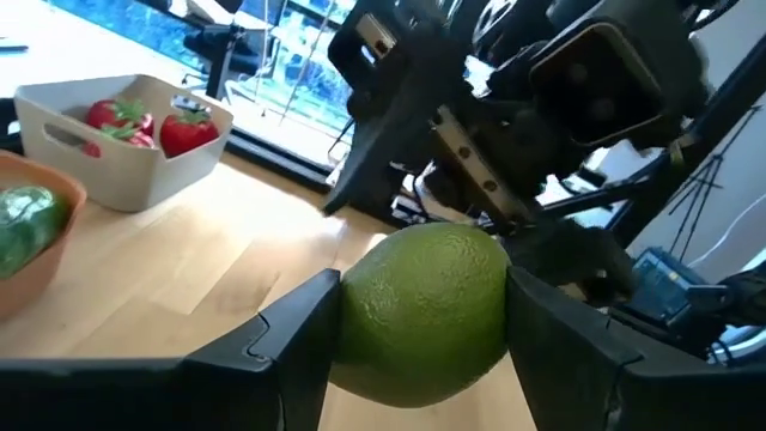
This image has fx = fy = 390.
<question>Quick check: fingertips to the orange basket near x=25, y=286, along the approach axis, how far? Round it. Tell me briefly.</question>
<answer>Around 5 inches to go.</answer>
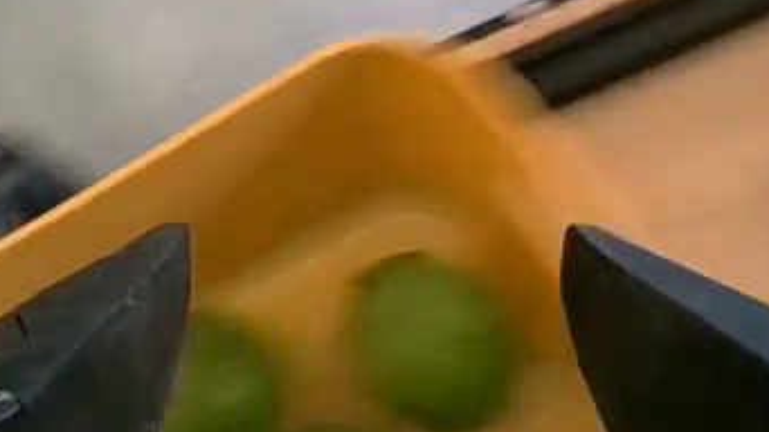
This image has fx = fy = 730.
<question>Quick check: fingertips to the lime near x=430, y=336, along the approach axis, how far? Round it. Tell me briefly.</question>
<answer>Around 3 inches to go.</answer>
